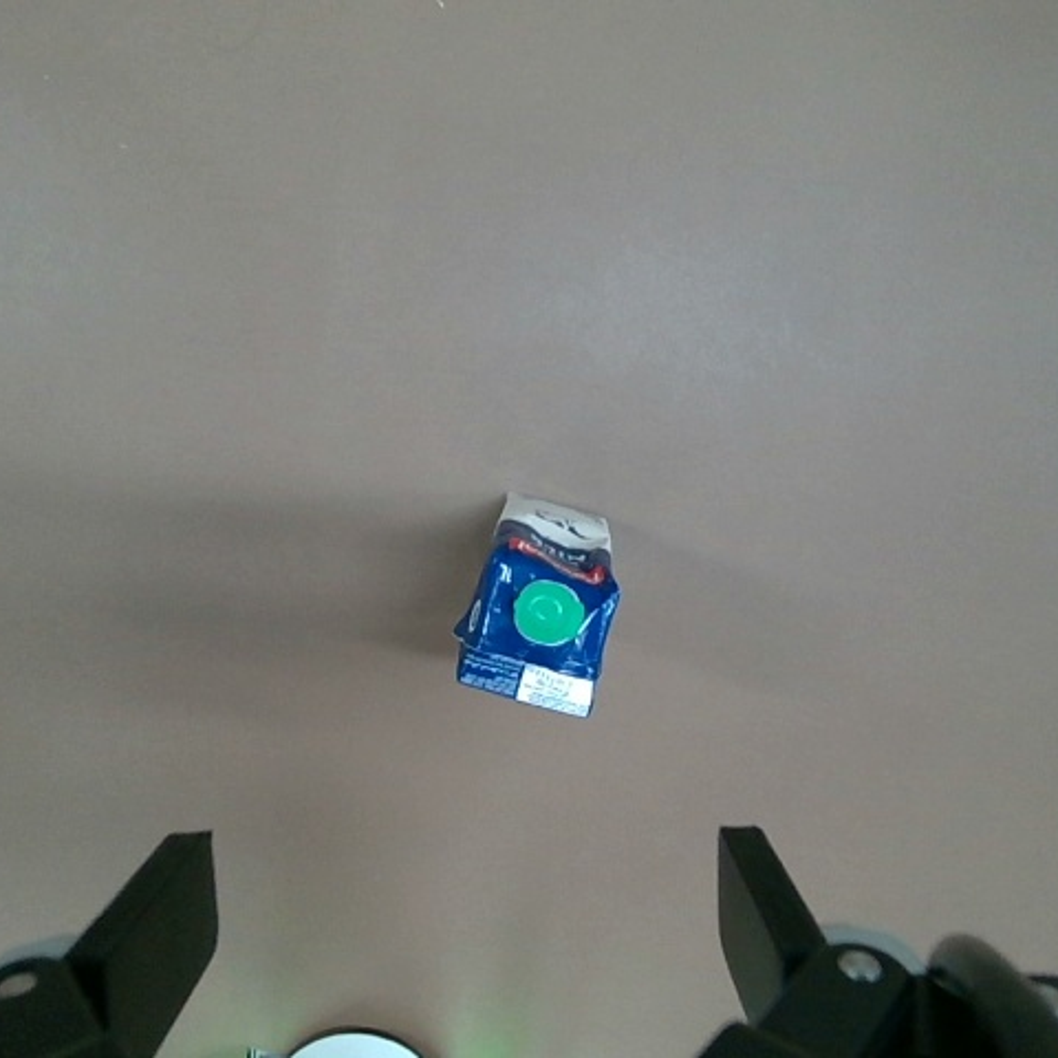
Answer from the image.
The camera is separated from the green cap by 43.2 centimeters.
The width across the green cap works out to 3.6 centimeters.
